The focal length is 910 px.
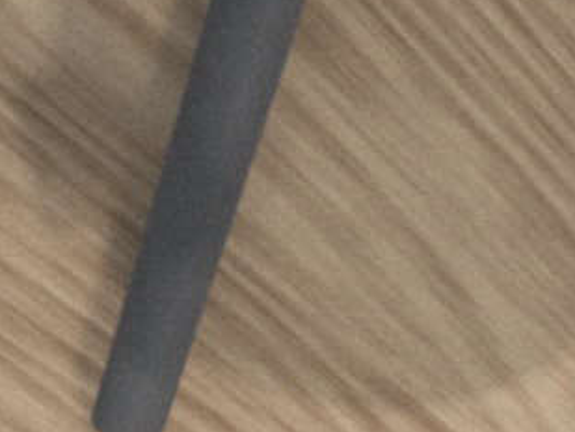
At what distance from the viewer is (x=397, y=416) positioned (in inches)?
5.72

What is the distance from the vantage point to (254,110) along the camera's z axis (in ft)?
0.38

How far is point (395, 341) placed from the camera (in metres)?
0.14

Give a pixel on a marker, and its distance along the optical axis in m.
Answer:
[220, 123], 0.116 m

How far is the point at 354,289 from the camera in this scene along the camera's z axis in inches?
5.38

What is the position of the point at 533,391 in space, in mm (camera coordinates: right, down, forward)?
(39, 28, 142)

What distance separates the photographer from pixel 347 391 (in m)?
0.14

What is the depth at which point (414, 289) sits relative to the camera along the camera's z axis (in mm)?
136

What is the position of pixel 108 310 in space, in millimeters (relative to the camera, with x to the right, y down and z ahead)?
(-27, 14, 140)

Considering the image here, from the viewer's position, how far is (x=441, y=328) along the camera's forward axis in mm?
138

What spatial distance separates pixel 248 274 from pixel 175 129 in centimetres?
2.7

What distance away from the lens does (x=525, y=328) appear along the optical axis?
13.8 centimetres
